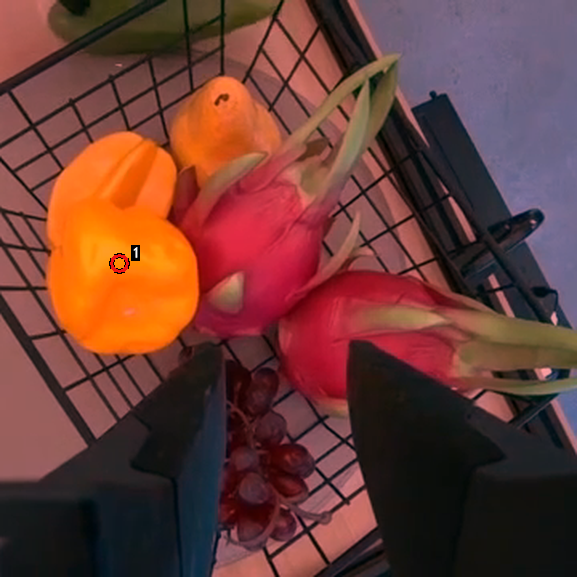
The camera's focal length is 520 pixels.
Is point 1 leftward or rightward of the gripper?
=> left
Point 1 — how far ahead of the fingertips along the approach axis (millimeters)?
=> 134mm
